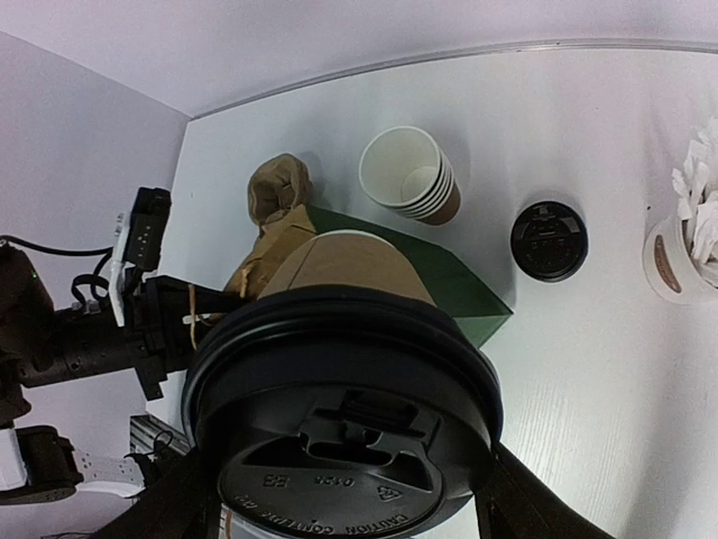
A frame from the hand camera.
what is distance between the lid at (342, 439) and pixel (668, 134) roughly 52.1 cm
Measure pixel (205, 172) to pixel (110, 177), straight line. roughly 21.9 cm
Tell me which of pixel (573, 363) and the lid at (342, 439) is more distant from the lens. pixel (573, 363)
whats closer to the camera pixel (454, 364) or pixel (110, 177) pixel (454, 364)
Which has the larger distance to the camera, pixel (205, 172) or pixel (393, 185)? pixel (205, 172)
What's the camera's distance to pixel (640, 478)? roughly 31.6 cm
what depth is pixel (668, 134) at roughly 34.6 cm
